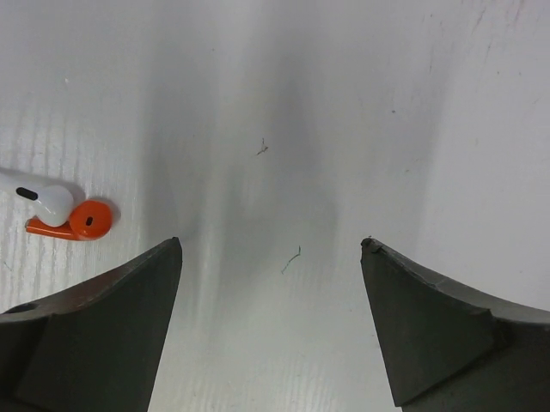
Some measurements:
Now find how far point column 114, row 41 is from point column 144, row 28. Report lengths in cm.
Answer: 1.3
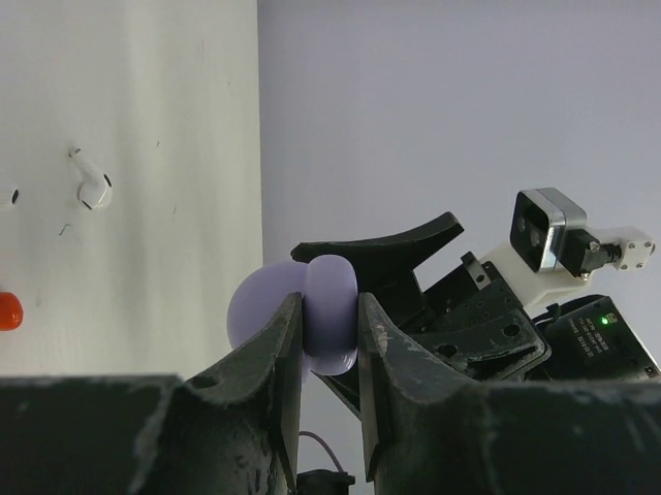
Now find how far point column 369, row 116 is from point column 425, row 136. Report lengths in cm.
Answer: 10.9
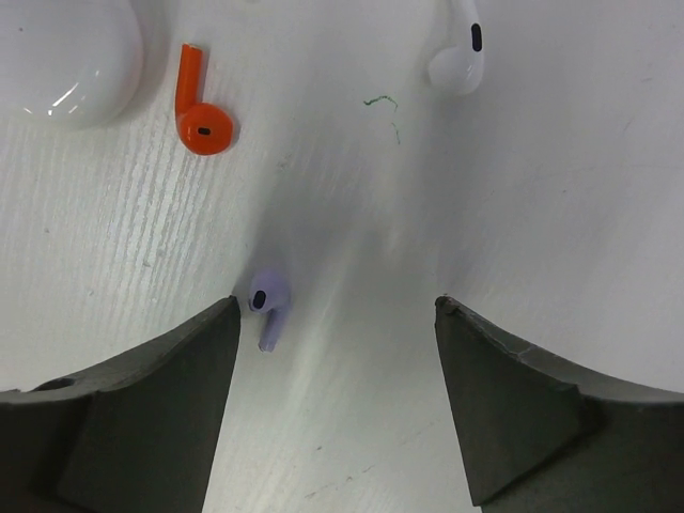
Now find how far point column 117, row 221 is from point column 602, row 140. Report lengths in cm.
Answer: 16.8
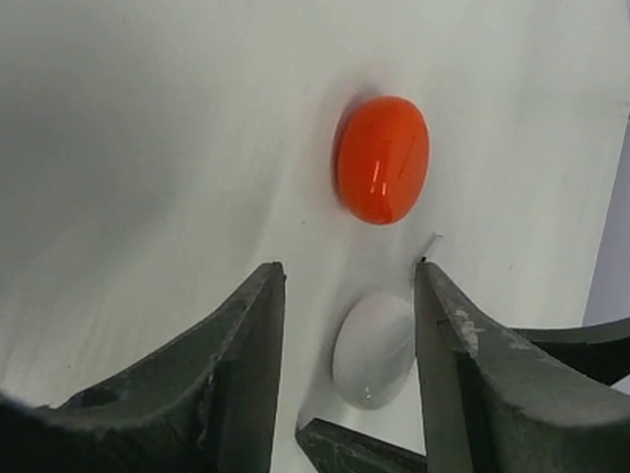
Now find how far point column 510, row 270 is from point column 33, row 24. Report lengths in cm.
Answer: 38.3
